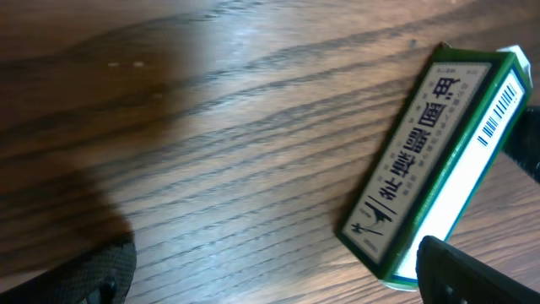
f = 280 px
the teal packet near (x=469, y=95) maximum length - 3.7 inches.
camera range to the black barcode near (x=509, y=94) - 4.0 inches.
